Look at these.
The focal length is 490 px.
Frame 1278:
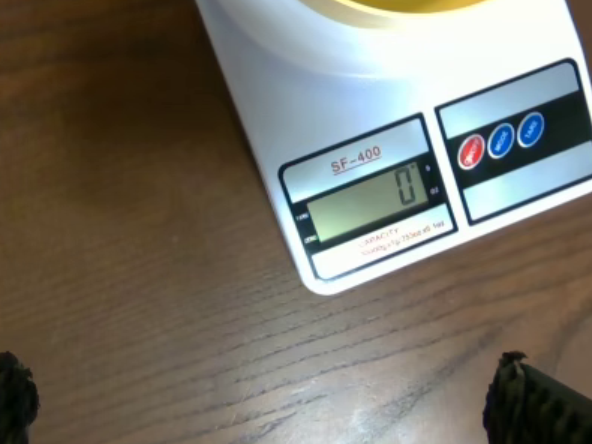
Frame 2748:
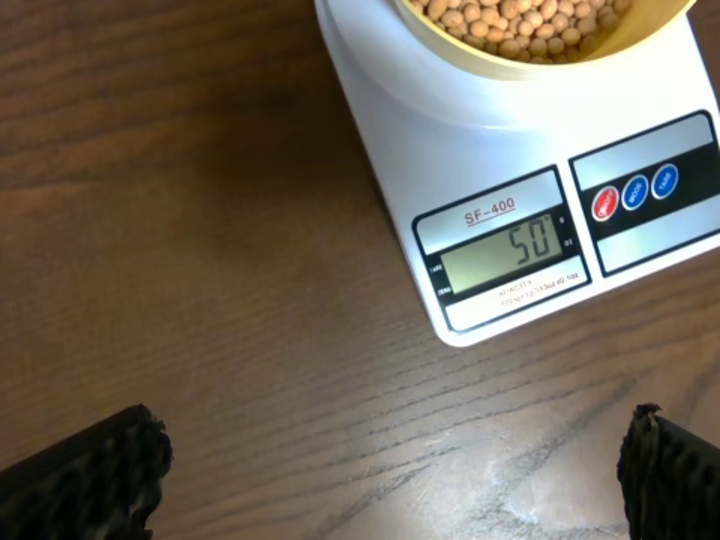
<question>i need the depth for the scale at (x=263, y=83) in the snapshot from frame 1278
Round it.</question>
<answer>0.20 m</answer>
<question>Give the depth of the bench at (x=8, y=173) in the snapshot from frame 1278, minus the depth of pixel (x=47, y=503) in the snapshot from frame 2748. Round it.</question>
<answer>0.14 m</answer>
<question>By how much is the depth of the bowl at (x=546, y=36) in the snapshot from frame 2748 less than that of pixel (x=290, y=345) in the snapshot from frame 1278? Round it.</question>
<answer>0.06 m</answer>
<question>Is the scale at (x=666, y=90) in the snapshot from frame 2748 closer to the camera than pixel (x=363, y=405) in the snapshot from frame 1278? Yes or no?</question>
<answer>yes</answer>
